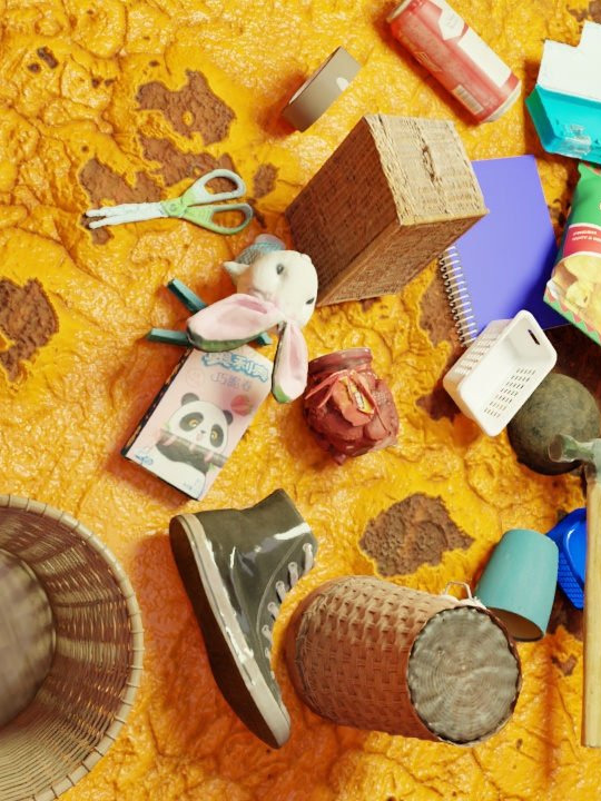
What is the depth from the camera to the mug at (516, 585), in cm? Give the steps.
Opposite edges: (517, 528), (518, 641)
True size across the view: about 12.3 cm
Size in the image = sqrt((518 - 517)^2 + (641 - 528)^2) = 113 px
Focal length: about 1020 px
Distance = focal length * true size / size in the image = 1020 * 12.3 / 113 = 111.0 cm
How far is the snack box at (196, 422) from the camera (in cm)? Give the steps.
Opposite edges: (248, 345), (161, 479)
True size across the view: about 15.3 cm
Size in the image = sqrt((248 - 161)^2 + (479 - 345)^2) = 160 px
Distance = focal length * true size / size in the image = 1020 * 15.3 / 160 = 97.5 cm
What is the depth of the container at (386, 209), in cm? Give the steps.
Opposite edges: (317, 302), (471, 165)
True size across the view: about 20.6 cm
Size in the image = sqrt((471 - 317)^2 + (302 - 165)^2) = 206 px
Distance = focal length * true size / size in the image = 1020 * 20.6 / 206 = 102.0 cm
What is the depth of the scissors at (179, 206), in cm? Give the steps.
Opposite edges: (85, 213), (253, 213)
True size across the view: about 16.7 cm
Size in the image = 253 - 85 = 168 px
Distance = focal length * true size / size in the image = 1020 * 16.7 / 168 = 101.4 cm
